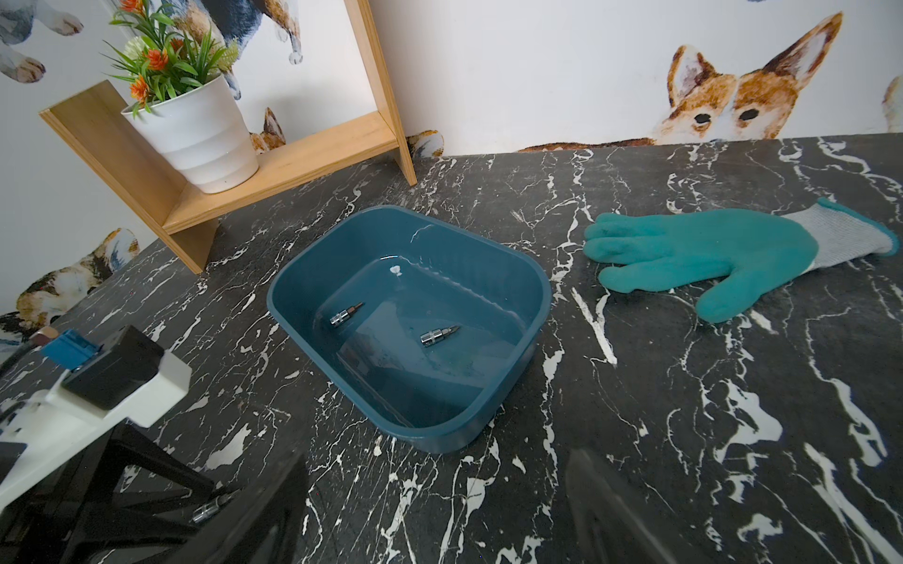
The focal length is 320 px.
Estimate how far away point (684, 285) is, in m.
0.282
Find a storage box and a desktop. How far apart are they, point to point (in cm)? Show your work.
Storage box: pixel (429, 437), depth ≈ 18.2 cm
Desktop: pixel (685, 390), depth ≈ 22.7 cm
Gap in the image plane ≈ 18.3 cm
Depth gap = 22.7 - 18.2 = 4.5 cm
Distance = √(gap in the image plane² + depth gap²) = √(18.3² + 4.5²) = 18.8 cm
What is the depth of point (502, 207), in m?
0.419
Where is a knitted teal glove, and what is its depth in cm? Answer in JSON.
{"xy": [708, 259], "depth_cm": 27.4}
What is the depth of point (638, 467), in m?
0.204
